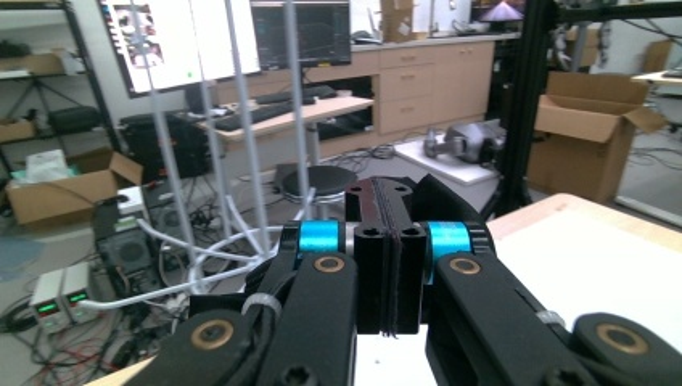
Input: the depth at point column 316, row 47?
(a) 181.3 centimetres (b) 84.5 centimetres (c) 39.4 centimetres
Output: (a)
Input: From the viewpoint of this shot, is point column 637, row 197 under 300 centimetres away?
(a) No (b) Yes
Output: (b)
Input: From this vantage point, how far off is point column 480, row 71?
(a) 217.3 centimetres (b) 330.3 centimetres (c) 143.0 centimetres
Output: (b)
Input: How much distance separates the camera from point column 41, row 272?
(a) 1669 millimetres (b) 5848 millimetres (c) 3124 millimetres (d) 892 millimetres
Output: (a)
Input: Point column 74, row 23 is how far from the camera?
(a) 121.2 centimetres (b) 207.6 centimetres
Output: (b)
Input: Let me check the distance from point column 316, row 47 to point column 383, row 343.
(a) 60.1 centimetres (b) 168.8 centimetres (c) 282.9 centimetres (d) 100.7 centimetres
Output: (b)
